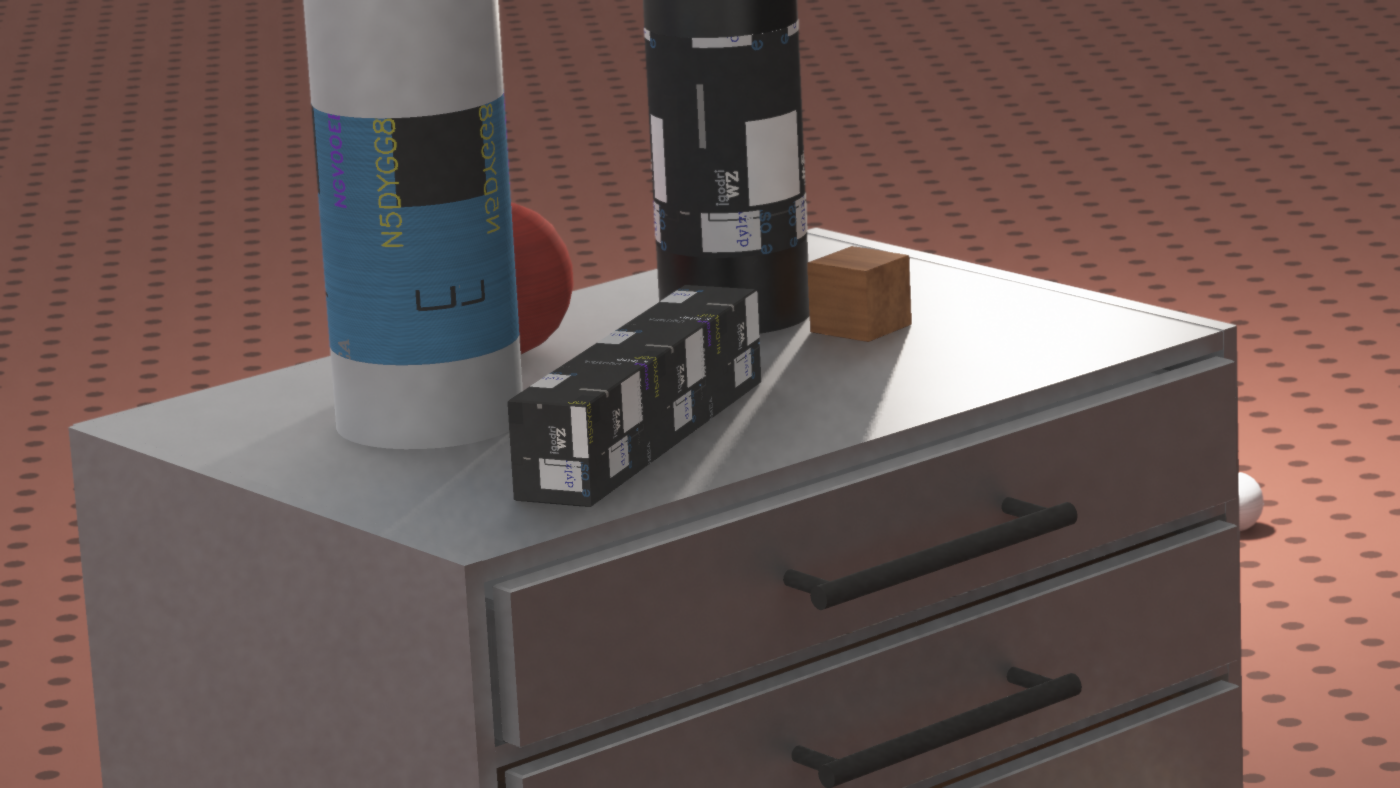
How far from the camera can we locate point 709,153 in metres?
2.081

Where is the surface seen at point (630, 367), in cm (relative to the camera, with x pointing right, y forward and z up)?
(-3.1, 189.4, 1.2)

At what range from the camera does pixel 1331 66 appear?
13.804ft

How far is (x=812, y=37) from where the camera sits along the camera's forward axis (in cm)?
446.3

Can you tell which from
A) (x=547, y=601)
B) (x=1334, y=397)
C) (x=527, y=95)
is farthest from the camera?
(x=527, y=95)

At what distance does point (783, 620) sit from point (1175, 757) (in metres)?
0.286

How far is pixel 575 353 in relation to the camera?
2.090 metres

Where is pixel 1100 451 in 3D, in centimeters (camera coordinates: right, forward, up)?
(18.9, 201.3, -2.7)

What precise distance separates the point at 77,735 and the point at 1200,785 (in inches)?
31.16

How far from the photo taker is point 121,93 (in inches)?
171.85

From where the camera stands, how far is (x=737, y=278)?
2.098m

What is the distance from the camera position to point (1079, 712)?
203.8 centimetres

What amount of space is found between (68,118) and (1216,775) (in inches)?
93.38

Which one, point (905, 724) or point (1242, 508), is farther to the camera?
point (1242, 508)

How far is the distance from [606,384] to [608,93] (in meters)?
2.400

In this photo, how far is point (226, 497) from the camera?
75.44 inches

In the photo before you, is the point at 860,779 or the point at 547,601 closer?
the point at 547,601
